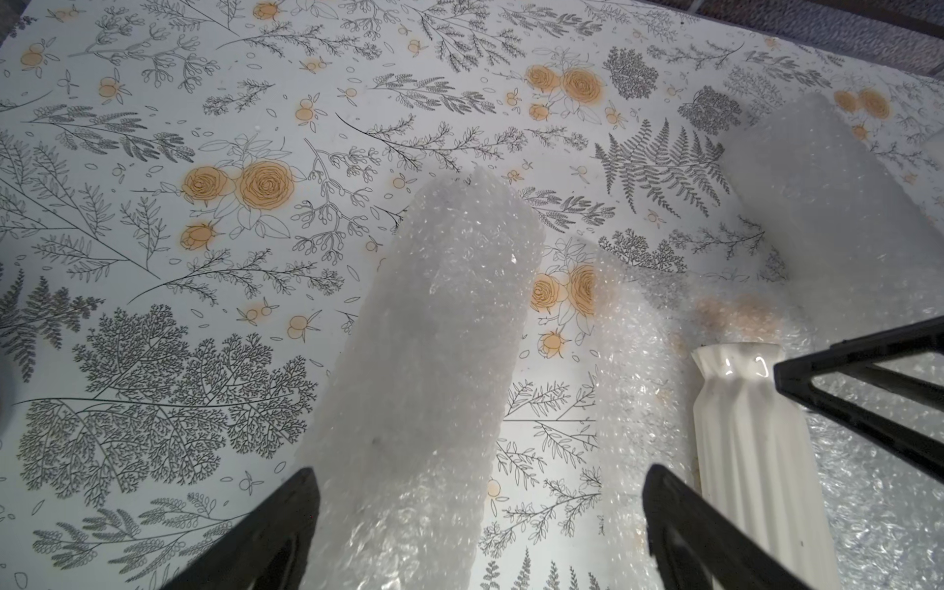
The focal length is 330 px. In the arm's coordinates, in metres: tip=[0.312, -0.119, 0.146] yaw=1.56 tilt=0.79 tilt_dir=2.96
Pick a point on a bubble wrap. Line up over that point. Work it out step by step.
Bubble wrap: pixel (398, 443)
Going straight down, the gripper lands at: (454, 453)
Offset right in the image ≈ -0.025 m
Offset up in the image ≈ 0.004 m
Image right, in the arm's axes = (cos(yaw), sin(yaw)) = (cos(1.56), sin(1.56)) = (0.011, 1.000)
Image up, in the arm's axes = (-sin(yaw), cos(yaw)) = (-1.000, 0.011)
Move = offset right × image right + offset up × image up = -0.025 × (0.011, 1.000) + 0.004 × (-1.000, 0.011) = (-0.004, -0.025) m
Target = tip + move = (0.312, -0.119) + (-0.004, -0.025) = (0.308, -0.144) m
Distance to move = √((-0.004)² + (-0.025)²) = 0.025 m
Lined up to begin with (within 0.02 m)? 0.025 ≥ 0.02, so no
